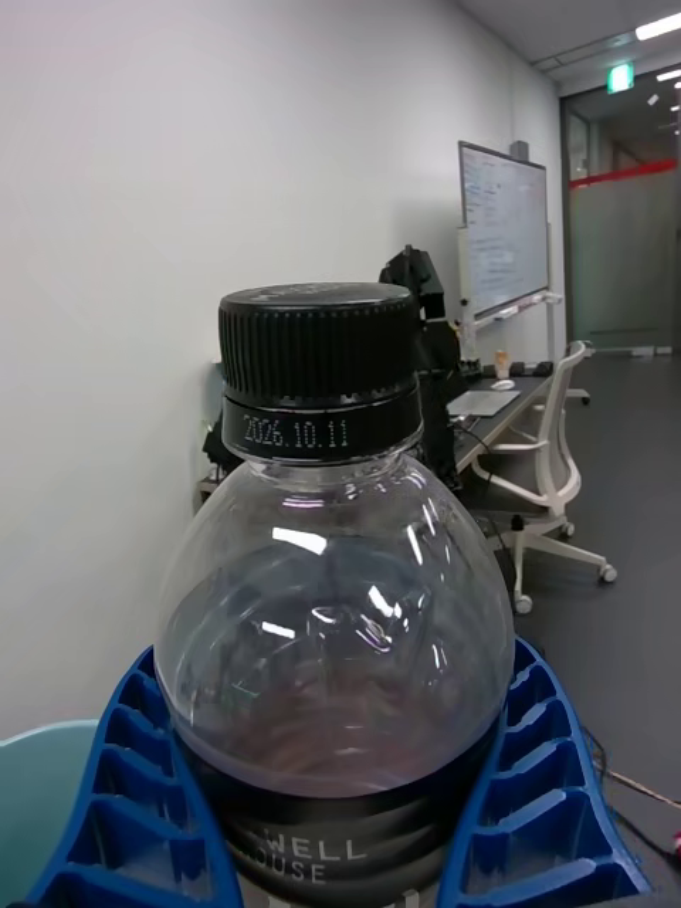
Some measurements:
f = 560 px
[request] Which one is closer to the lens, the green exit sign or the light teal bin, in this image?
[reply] The light teal bin.
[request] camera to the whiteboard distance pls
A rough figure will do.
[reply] 333 centimetres.
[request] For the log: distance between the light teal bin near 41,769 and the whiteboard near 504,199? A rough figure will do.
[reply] 367 centimetres.
